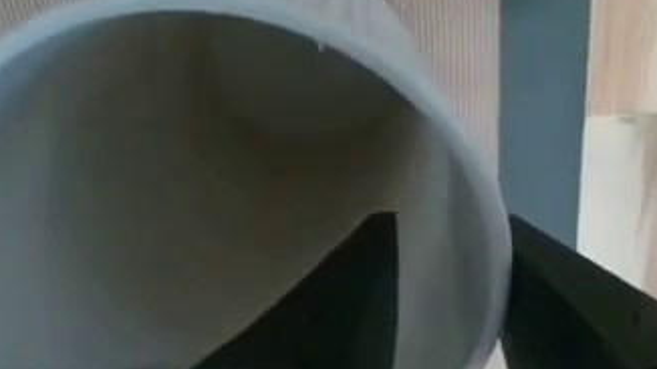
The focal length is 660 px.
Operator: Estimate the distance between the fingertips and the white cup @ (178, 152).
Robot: 8.4 cm
